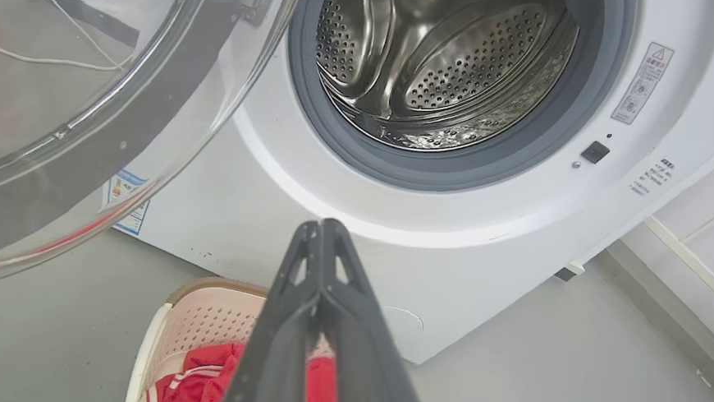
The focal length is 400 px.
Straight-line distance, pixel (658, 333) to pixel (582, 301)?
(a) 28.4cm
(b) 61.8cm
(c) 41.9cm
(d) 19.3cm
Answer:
(c) 41.9cm
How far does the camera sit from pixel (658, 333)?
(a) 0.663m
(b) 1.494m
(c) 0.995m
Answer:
(b) 1.494m
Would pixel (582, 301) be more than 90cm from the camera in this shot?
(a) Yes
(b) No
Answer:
(a) Yes
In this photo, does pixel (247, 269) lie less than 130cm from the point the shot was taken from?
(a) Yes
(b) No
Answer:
(a) Yes
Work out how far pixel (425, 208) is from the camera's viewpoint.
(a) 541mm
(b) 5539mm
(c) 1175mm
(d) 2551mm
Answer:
(a) 541mm
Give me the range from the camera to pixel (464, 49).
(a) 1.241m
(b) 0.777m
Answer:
(b) 0.777m
